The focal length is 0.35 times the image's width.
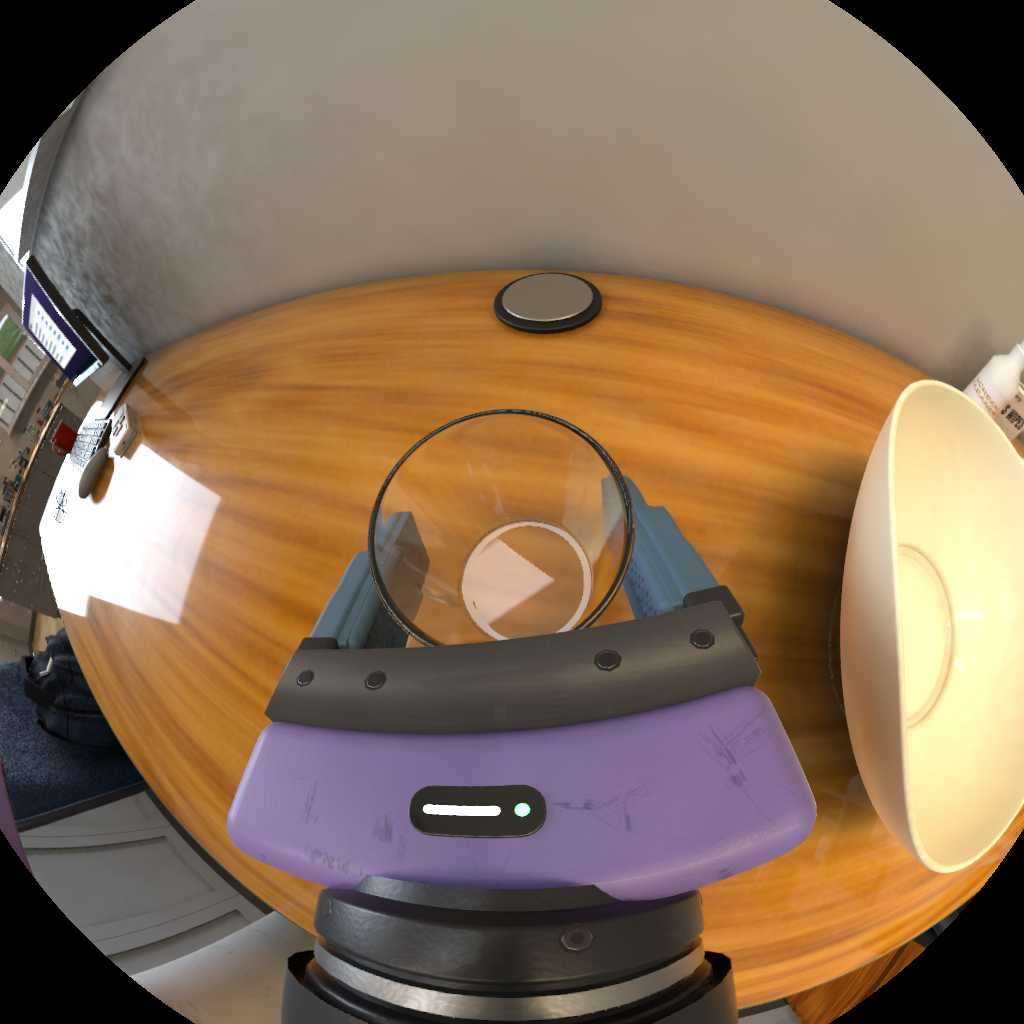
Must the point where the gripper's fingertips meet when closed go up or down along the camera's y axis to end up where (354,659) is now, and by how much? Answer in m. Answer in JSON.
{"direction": "down", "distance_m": 0.026}

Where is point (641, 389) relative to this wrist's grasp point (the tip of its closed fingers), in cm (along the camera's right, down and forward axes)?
(8.8, -8.7, 7.2)

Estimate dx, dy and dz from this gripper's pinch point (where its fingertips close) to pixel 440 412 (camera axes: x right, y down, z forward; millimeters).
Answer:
(-49, -73, 88)

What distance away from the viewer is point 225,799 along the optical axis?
0.476 feet

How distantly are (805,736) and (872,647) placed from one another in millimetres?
103

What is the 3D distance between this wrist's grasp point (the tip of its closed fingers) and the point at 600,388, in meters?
0.13

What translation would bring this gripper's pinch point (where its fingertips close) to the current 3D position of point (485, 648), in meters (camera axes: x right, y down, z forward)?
(-0.004, 0.021, -0.088)

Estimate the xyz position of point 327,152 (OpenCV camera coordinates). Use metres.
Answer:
(-0.174, -0.338, 0.187)

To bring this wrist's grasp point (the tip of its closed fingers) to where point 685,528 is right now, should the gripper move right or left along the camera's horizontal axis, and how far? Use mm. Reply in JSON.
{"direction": "right", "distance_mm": 96}

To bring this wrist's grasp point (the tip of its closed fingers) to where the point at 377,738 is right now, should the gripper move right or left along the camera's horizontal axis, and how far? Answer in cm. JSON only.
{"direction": "left", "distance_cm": 2.2}

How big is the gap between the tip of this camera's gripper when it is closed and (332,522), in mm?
135

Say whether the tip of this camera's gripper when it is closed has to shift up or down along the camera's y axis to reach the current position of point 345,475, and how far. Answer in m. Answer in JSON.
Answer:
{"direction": "up", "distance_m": 0.030}

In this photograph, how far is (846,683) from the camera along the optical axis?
8.9cm

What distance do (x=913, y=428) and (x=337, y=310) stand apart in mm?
516

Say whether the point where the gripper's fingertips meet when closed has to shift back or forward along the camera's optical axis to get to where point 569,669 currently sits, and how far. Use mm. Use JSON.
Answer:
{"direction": "back", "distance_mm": 96}

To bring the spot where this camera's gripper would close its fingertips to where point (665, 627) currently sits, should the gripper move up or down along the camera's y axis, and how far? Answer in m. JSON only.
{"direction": "down", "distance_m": 0.017}

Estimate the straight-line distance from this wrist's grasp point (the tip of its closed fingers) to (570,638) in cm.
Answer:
9.3

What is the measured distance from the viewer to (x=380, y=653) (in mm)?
67

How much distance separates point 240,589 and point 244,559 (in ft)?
0.08

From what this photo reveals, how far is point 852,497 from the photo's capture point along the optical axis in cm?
17.1
